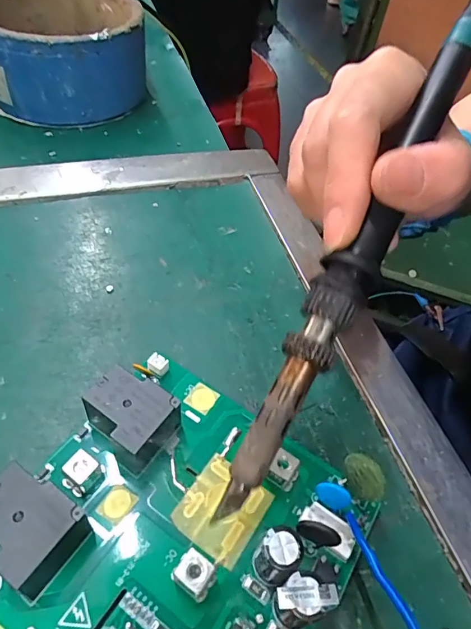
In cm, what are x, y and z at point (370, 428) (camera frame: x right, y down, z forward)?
(5.9, 4.9, 20.0)

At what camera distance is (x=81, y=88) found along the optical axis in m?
0.294

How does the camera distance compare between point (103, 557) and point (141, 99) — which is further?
point (141, 99)

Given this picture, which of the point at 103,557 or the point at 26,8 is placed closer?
the point at 103,557

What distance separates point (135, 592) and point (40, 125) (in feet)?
0.971

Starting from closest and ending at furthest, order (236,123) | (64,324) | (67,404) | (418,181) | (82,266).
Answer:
1. (418,181)
2. (67,404)
3. (64,324)
4. (82,266)
5. (236,123)

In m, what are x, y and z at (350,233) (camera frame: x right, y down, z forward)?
(0.039, -0.028, 0.153)

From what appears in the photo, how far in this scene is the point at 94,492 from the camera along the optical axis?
0.168 m

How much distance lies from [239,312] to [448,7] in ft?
3.542

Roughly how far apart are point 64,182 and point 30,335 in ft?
0.369

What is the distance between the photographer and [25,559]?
134 millimetres

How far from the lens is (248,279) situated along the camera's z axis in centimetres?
24.9

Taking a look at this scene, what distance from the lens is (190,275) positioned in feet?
0.806

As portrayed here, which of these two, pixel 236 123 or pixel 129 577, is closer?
pixel 129 577

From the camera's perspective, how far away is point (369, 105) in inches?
6.06

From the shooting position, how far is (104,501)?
16.6 cm

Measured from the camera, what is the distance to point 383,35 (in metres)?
0.989

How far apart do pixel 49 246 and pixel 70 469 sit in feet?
0.440

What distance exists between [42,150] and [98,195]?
2.55 inches

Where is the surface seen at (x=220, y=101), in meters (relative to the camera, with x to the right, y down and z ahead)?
(-0.036, -0.497, 1.013)

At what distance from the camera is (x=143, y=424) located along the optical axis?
0.165m

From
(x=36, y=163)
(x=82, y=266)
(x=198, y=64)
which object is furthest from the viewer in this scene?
(x=198, y=64)

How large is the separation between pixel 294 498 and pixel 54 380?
11.4 centimetres
